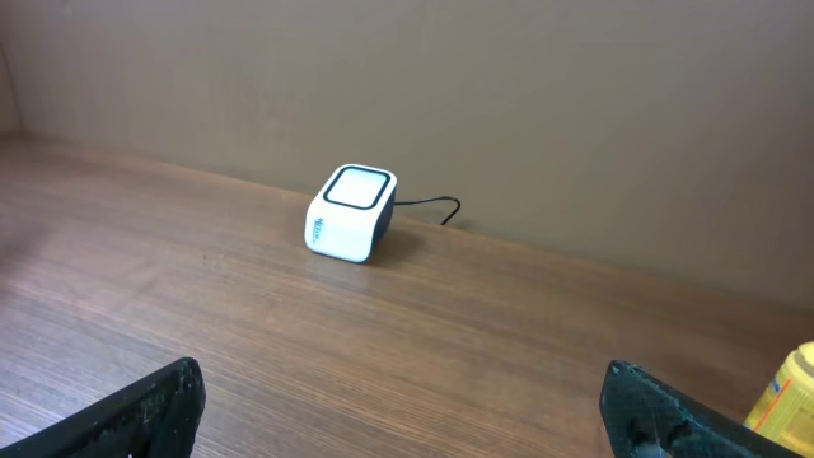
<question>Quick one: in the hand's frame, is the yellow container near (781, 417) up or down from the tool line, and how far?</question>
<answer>You'd move 0.180m down.</answer>
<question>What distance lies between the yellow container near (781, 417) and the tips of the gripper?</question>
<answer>The yellow container near (781, 417) is 0.360m away.</answer>
